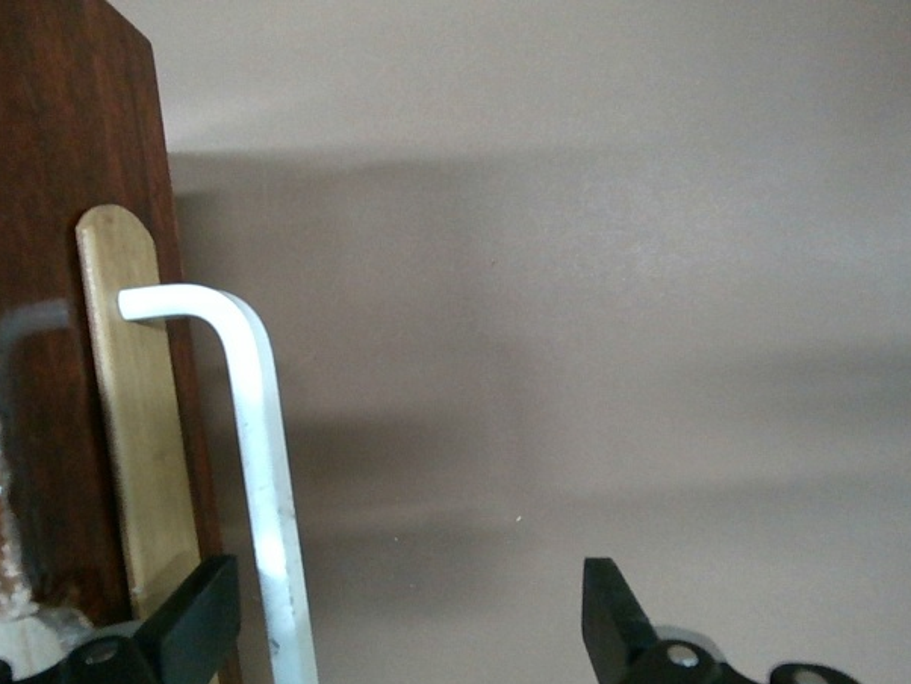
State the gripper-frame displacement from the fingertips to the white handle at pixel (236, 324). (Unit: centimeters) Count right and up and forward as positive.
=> -3.7, 7.5, -2.6
